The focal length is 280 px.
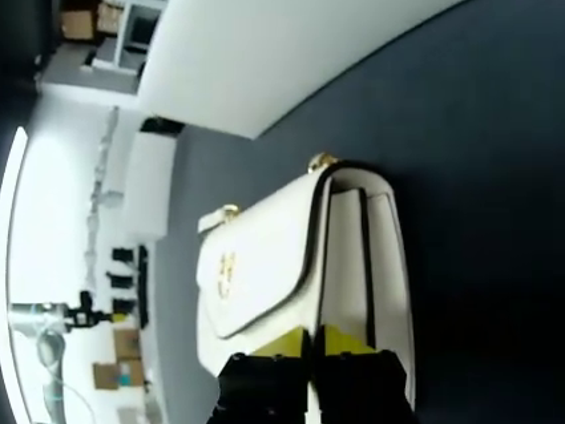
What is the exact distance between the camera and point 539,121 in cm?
8.3

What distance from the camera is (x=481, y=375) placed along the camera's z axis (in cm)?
9.1

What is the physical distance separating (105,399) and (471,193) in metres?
3.700

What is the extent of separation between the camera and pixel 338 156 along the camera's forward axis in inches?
7.93

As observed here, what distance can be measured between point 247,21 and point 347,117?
0.103m

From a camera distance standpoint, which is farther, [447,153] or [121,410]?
[121,410]

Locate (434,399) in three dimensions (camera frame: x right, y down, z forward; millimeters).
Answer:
(77, 99, 109)

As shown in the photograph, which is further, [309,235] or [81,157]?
[81,157]

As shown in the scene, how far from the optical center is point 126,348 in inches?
93.40

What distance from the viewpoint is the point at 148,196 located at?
78.2 cm

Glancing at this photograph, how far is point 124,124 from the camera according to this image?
10.474ft

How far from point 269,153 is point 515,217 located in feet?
0.791

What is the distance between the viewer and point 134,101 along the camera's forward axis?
3.210 m

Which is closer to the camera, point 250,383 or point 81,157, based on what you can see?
point 250,383

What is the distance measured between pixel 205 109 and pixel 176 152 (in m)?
0.643

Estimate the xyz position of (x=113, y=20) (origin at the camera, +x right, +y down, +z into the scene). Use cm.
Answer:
(-201.6, -219.0, 226.4)

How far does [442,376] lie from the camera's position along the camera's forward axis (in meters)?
0.109

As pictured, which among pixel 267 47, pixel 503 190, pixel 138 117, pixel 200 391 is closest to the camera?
pixel 503 190

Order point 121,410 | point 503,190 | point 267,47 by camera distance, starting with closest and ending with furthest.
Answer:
1. point 503,190
2. point 267,47
3. point 121,410

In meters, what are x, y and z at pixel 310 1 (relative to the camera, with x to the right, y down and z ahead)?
(0.014, -0.137, 0.147)

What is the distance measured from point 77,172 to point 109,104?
99.9 centimetres

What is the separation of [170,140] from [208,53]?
720 millimetres

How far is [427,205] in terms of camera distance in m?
0.135
